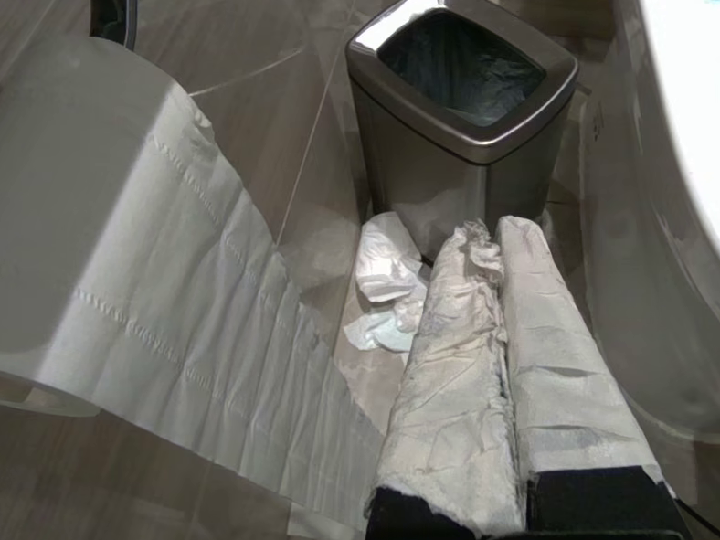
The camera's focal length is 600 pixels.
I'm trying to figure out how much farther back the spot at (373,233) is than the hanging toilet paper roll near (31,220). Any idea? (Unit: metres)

0.688

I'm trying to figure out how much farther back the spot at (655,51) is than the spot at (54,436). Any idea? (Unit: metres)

0.139

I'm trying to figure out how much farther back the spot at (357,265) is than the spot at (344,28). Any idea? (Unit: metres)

0.161

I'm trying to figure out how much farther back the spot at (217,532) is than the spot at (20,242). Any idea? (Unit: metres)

0.322

